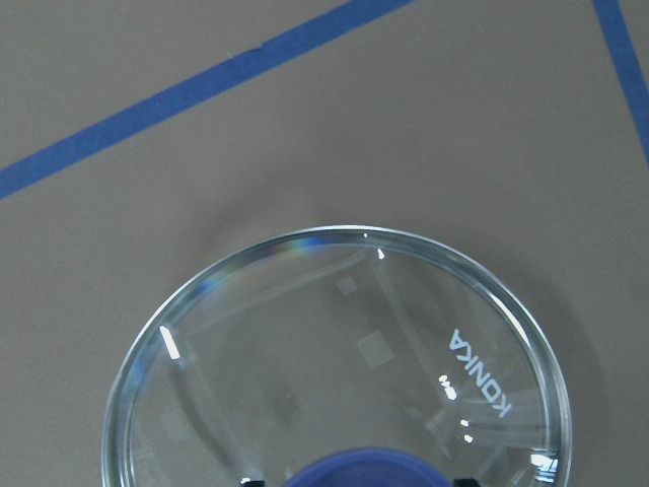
**Question:** I'd like the distance from the camera to the point at (160,363). Answer in centimeters.
**Answer:** I'd estimate 20.2 cm.

**Question:** depth of the point at (621,319)
Answer in centimeters.
**Answer:** It's about 21.5 cm away.

**Question:** I'm checking: the point at (231,405) further than 39 cm from the camera? Return a boolean.
**Answer:** False

**Question:** What's the range from the camera to the point at (348,125)? Answer in centimeters.
**Answer:** Looks like 19.5 cm.

**Question:** Quick one: depth of the point at (525,285)? Answer in centimeters.
**Answer:** Looks like 21.1 cm.

